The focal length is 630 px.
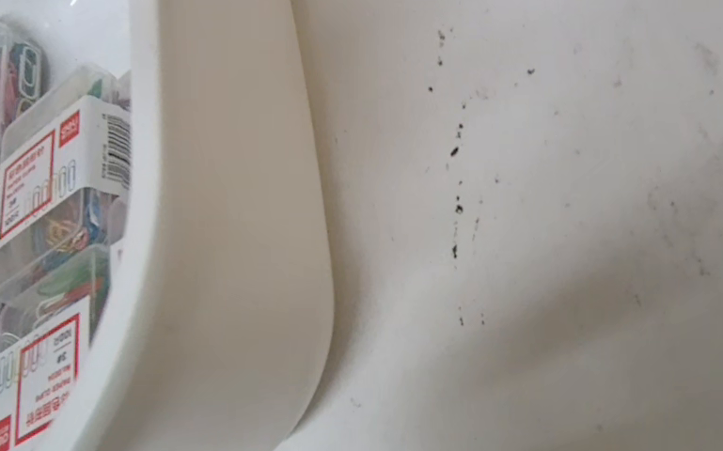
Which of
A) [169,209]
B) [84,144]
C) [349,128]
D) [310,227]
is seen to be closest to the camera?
[169,209]

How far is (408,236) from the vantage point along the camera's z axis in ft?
0.545

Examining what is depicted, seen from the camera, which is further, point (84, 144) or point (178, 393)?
point (84, 144)

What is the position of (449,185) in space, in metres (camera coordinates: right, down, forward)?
(0.024, -0.009, 0.163)

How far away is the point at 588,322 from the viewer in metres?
0.130

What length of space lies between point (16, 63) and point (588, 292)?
264 millimetres

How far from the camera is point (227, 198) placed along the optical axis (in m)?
0.137

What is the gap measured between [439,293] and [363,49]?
8.1 centimetres

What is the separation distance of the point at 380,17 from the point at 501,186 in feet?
0.239

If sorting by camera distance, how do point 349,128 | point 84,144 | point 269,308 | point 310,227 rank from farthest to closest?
1. point 84,144
2. point 349,128
3. point 310,227
4. point 269,308

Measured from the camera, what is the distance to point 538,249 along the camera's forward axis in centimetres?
14.2

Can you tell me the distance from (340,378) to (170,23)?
0.282ft

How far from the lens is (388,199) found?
0.174 metres

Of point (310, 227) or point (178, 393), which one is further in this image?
point (310, 227)

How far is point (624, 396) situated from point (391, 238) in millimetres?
73

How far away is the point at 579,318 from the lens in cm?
13.1

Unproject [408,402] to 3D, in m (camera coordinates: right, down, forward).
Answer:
(0.012, 0.041, 0.151)

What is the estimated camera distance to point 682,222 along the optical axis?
124 millimetres

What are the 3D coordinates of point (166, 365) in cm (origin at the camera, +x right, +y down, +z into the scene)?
(-3.6, 2.5, 12.5)

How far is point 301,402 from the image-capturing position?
162mm

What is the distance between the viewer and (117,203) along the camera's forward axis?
22.5 centimetres

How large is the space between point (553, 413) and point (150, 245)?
0.278ft

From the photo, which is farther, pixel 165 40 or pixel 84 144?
pixel 84 144
